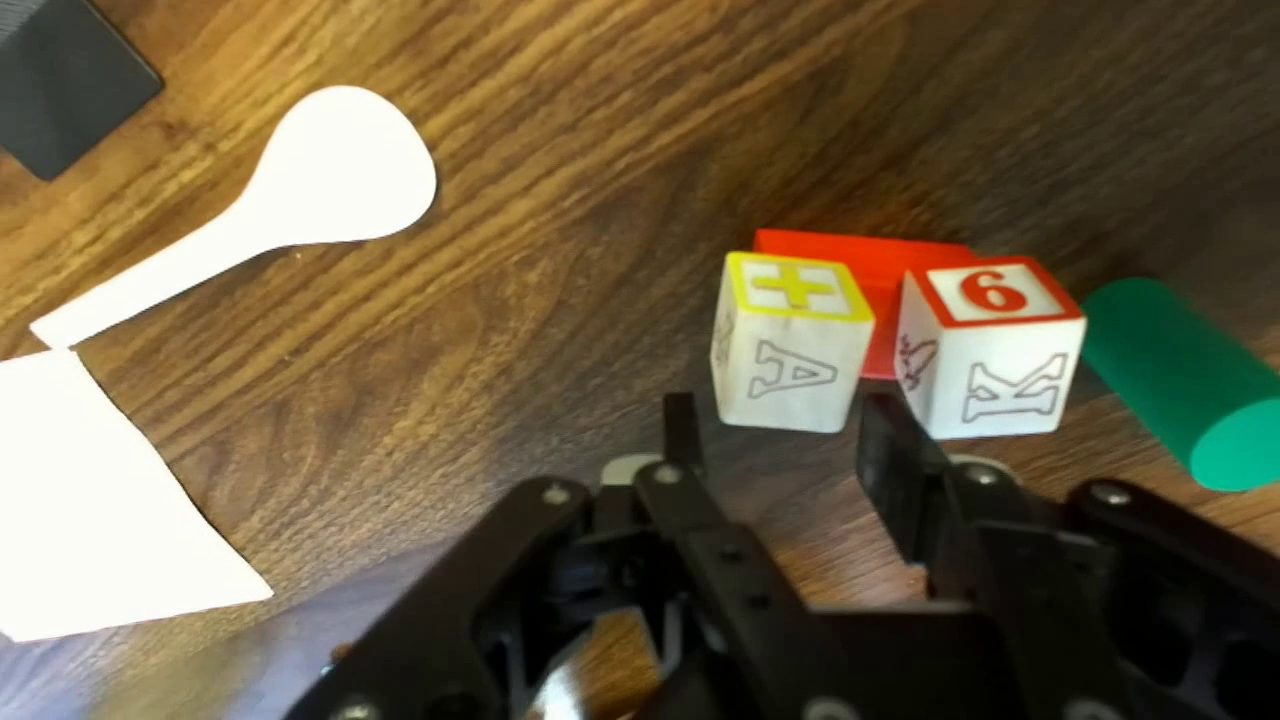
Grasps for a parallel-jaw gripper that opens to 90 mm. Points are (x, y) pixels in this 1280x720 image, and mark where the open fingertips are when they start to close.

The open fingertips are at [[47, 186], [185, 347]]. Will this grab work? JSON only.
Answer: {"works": false, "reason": "slips"}

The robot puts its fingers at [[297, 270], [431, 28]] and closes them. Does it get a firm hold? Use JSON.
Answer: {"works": false, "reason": "slips"}

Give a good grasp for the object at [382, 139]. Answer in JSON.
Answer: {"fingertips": [[183, 124], [313, 300]]}

